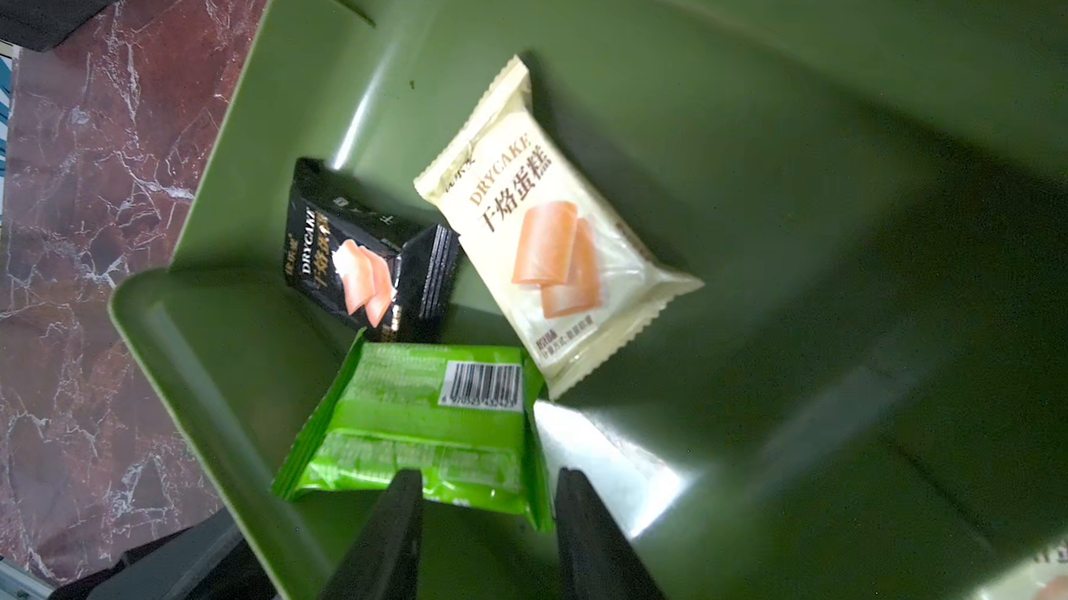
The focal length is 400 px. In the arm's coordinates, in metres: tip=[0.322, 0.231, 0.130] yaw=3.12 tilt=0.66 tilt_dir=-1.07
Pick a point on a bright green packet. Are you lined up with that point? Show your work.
Bright green packet: pixel (420, 422)
Going straight down, the gripper lands at: (503, 472)
Offset right in the image ≈ -0.027 m
Offset up in the image ≈ 0.008 m
Image right, in the arm's axes = (cos(yaw), sin(yaw)) = (cos(3.12), sin(3.12)) = (-1.000, 0.022)
Image up, in the arm's axes = (-sin(yaw), cos(yaw)) = (-0.022, -1.000)
Move = offset right · image right + offset up · image up = -0.027 · (-1.000, 0.022) + 0.008 · (-0.022, -1.000) = (0.027, -0.009) m
Goal = tip + move = (0.322, 0.231) + (0.027, -0.009) = (0.349, 0.222) m
Distance to move = √(0.027² + (-0.009)²) = 0.028 m
Lined up (within 0.02 m)? 0.028 ≥ 0.02, so no
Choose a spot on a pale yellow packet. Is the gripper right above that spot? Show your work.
Pale yellow packet: pixel (548, 243)
Going straight down, the gripper lands at: (503, 472)
Offset right in the image ≈ 0.009 m
Offset up in the image ≈ 0.058 m
Image right, in the arm's axes = (cos(yaw), sin(yaw)) = (cos(3.12), sin(3.12)) = (-1.000, 0.022)
Image up, in the arm's axes = (-sin(yaw), cos(yaw)) = (-0.022, -1.000)
Move = offset right · image right + offset up · image up = 0.009 · (-1.000, 0.022) + 0.058 · (-0.022, -1.000) = (-0.010, -0.058) m
Goal = tip + move = (0.322, 0.231) + (-0.010, -0.058) = (0.312, 0.173) m
Distance to move = √((-0.010)² + (-0.058)²) = 0.059 m
Lined up (within 0.02 m)? 0.059 ≥ 0.02, so no
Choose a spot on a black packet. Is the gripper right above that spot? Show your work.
Black packet: pixel (357, 255)
Going straight down, the gripper lands at: (503, 472)
Offset right in the image ≈ -0.061 m
Offset up in the image ≈ 0.057 m
Image right, in the arm's axes = (cos(yaw), sin(yaw)) = (cos(3.12), sin(3.12)) = (-1.000, 0.022)
Image up, in the arm's axes = (-sin(yaw), cos(yaw)) = (-0.022, -1.000)
Move = offset right · image right + offset up · image up = -0.061 · (-1.000, 0.022) + 0.057 · (-0.022, -1.000) = (0.060, -0.058) m
Goal = tip + move = (0.322, 0.231) + (0.060, -0.058) = (0.382, 0.173) m
Distance to move = √(0.060² + (-0.058)²) = 0.083 m
Lined up (within 0.02 m)? 0.083 ≥ 0.02, so no
